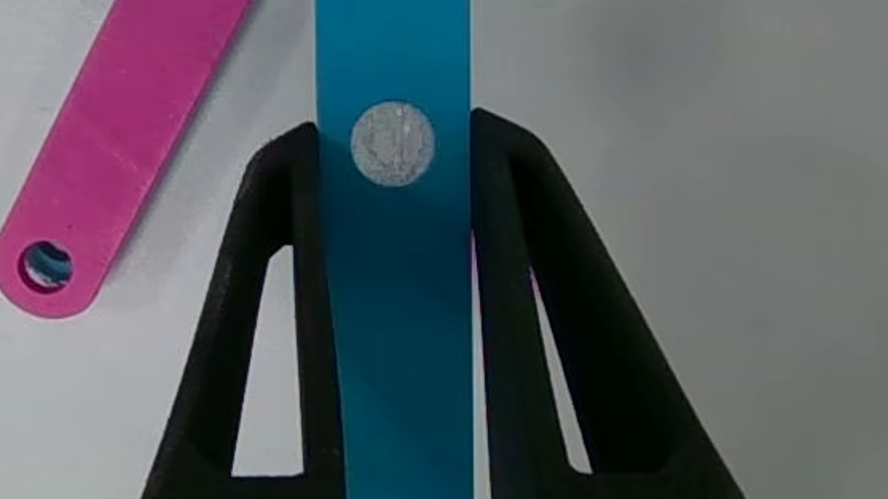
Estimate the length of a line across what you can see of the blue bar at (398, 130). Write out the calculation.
Real size ≈ 1.8 cm
Endpoints: (319, 133), (469, 128)
Apparent size = √((469 - 319)² + (133 - 128)²) = 150 px
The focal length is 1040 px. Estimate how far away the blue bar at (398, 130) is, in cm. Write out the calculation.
Depth = focal length × real size / apparent size = 1040 × 1.8 / 150 = 12.5 cm
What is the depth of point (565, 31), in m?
0.178
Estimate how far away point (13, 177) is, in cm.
18.8
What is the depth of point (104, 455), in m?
0.200
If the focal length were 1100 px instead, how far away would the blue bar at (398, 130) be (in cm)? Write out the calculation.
Depth = focal length × real size / apparent size = 1100 × 1.8 / 150 = 13.2 cm
